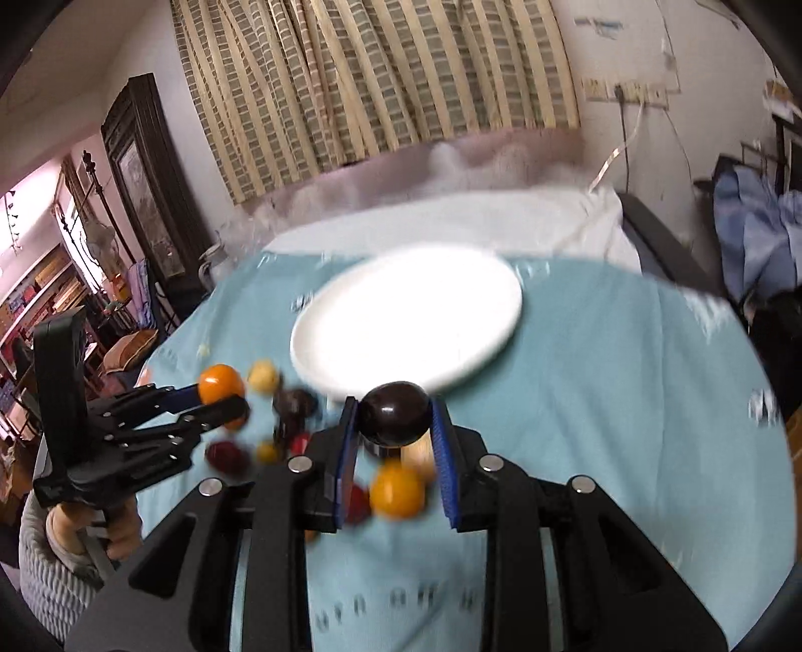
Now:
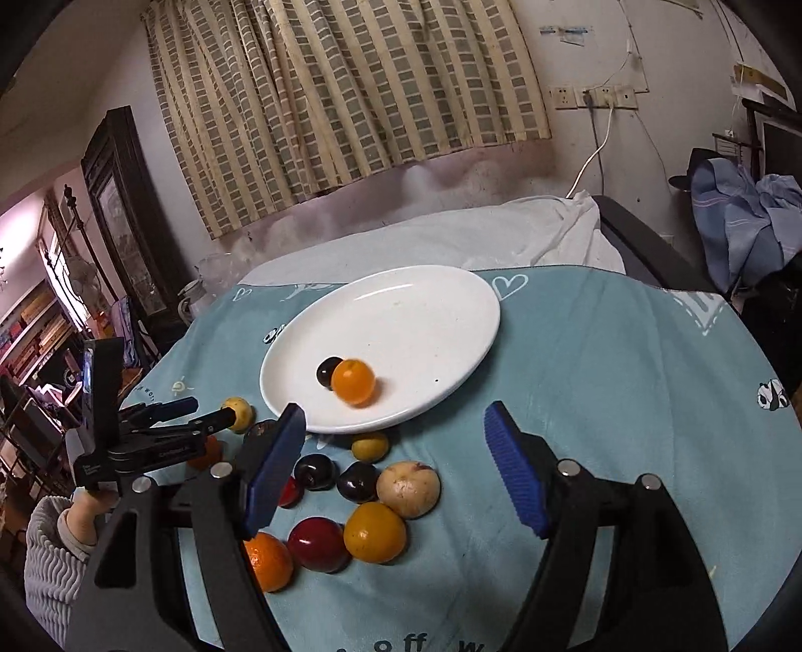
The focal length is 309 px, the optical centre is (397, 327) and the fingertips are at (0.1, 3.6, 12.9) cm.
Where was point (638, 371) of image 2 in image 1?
[641, 366]
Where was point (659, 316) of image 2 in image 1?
[667, 318]
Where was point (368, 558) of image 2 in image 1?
[390, 512]
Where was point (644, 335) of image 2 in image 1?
[650, 333]
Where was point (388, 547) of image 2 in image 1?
[408, 504]
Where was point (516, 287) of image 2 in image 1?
[538, 275]
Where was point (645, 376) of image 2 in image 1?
[646, 372]
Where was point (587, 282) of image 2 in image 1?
[604, 277]
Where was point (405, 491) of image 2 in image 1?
[426, 456]
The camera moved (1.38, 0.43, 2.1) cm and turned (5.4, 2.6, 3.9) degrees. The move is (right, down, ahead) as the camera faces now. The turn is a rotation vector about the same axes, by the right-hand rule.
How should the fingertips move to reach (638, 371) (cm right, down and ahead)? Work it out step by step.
Match in image 1: (641, 366)
Lens distortion: too large to triangulate
Estimated depth ≈ 17.2 cm
Right of the camera ≈ 17.4 cm
Down from the camera ≈ 3.2 cm
From the fingertips = (right, down, depth) - fingertips = (17.4, 3.2, 17.2) - (0.1, 3.6, 12.9) = (17.3, -0.4, 4.3) cm
Between the fingers? no
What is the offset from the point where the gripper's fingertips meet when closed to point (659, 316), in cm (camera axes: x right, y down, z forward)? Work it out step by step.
Match in image 1: (667, 318)
Lens distortion: too large to triangulate
Estimated depth ≈ 20.8 cm
Right of the camera ≈ 24.1 cm
Down from the camera ≈ -1.0 cm
From the fingertips = (right, down, depth) - fingertips = (24.1, -1.0, 20.8) - (0.1, 3.6, 12.9) = (24.0, -4.6, 7.9) cm
Between the fingers? no
